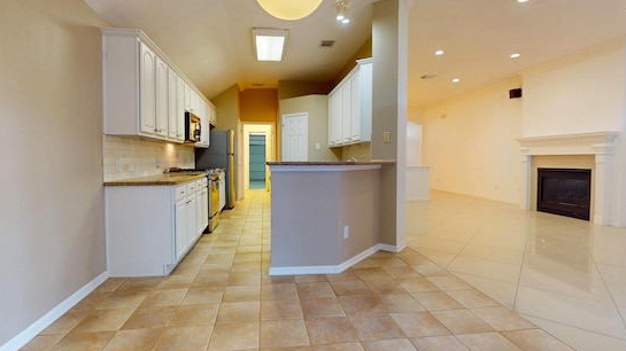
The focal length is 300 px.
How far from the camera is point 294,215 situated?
9.44 feet

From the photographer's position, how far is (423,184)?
762cm

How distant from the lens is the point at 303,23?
4085 mm

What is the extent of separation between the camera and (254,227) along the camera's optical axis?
4805 mm

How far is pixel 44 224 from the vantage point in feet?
6.38

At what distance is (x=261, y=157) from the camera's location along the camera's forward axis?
14576mm

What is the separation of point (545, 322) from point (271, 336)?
186cm

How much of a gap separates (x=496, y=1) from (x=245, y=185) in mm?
7903

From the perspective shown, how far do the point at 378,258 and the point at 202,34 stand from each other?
379cm

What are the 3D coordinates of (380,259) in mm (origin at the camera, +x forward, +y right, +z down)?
(3332, 734, 926)

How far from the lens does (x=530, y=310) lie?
230 cm

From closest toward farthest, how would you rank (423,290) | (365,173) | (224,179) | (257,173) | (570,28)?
(423,290), (365,173), (570,28), (224,179), (257,173)

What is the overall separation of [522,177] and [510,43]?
125 inches

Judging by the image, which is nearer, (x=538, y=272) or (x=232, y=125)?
(x=538, y=272)

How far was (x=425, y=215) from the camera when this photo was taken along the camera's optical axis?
5824mm

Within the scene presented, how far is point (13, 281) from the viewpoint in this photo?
5.56 feet

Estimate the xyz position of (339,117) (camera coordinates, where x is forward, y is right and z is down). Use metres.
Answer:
(5.25, 0.45, -1.03)

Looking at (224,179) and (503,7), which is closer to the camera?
(503,7)

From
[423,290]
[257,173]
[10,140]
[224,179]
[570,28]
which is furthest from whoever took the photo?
[257,173]

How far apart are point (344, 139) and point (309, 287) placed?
2993 mm

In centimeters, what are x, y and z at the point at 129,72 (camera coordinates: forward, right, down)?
(271, -175, -98)

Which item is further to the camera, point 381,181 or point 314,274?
point 381,181

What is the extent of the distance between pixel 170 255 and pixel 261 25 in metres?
3.33
